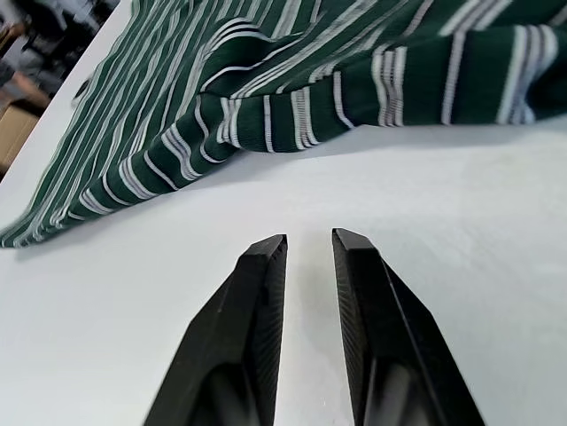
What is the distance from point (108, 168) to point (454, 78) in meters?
0.275

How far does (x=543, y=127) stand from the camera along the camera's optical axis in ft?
0.336

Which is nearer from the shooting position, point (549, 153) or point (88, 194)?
point (549, 153)

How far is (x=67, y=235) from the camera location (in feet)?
0.937

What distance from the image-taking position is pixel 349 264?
7.1 cm

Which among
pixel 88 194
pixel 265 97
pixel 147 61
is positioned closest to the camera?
pixel 265 97

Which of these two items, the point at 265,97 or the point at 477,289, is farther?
the point at 265,97

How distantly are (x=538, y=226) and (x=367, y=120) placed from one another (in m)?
0.082

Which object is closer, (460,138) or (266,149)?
(460,138)

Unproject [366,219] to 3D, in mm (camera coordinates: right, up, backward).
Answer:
(35, 4, -123)

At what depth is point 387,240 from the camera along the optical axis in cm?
11.5

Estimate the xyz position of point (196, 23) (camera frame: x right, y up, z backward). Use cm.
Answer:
(-10.7, 23.2, -30.5)

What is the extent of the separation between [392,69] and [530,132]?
0.059 meters

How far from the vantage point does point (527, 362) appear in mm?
84

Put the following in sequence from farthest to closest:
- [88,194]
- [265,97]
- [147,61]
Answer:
[147,61], [88,194], [265,97]

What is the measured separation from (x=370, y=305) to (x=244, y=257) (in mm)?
35

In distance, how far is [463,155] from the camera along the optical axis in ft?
0.370

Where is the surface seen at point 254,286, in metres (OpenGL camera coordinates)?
(-0.009, -0.015, -0.066)

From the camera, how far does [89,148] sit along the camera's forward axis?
327mm

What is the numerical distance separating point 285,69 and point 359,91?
55mm

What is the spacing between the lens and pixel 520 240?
9.6 cm

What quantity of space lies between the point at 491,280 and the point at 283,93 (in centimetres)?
12.4

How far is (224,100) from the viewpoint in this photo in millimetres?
161
